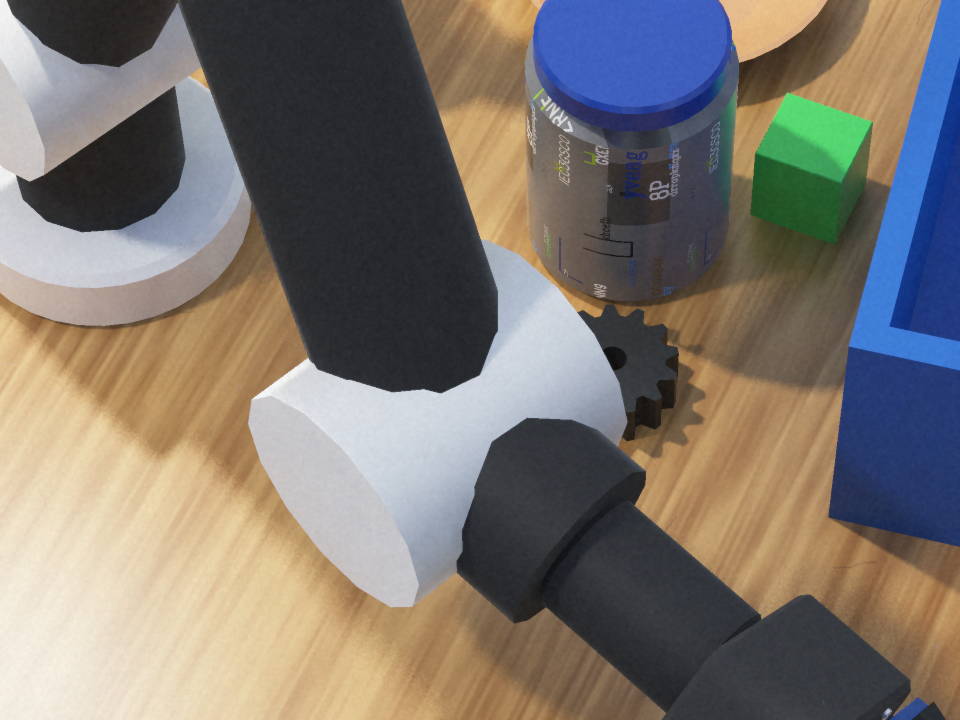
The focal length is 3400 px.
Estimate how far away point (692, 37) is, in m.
1.34
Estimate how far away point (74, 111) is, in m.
1.31
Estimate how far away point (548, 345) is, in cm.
120.4
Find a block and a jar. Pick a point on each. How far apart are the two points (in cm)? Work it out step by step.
Block: pixel (811, 168), depth: about 140.9 cm
Jar: pixel (630, 142), depth: about 133.4 cm
Offset in the image plane: about 7.9 cm
Depth offset = 140.9 - 133.4 = 7.5 cm
Total distance = sqrt(offset in the image plane^2 + depth offset^2) = sqrt(7.9^2 + 7.5^2) = 10.9 cm
